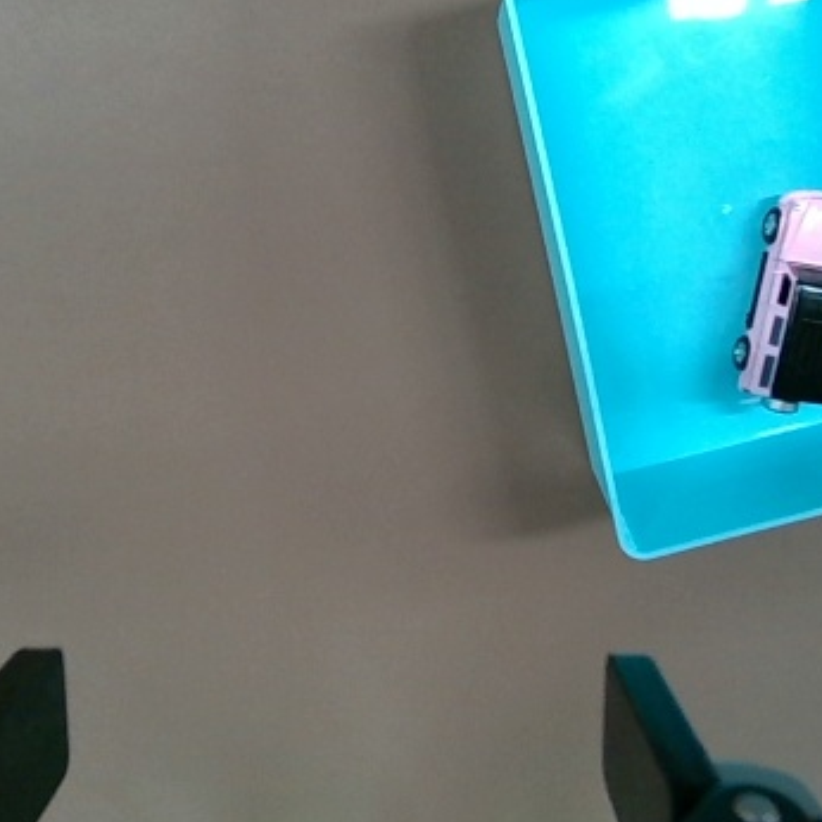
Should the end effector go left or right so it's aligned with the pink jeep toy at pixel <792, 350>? Right.
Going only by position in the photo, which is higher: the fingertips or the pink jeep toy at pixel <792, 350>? The pink jeep toy at pixel <792, 350>.
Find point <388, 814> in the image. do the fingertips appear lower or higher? Higher.
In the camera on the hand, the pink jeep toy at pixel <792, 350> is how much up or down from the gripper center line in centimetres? 1.1cm up.
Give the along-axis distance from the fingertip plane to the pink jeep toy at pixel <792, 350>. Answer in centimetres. 36.9cm.
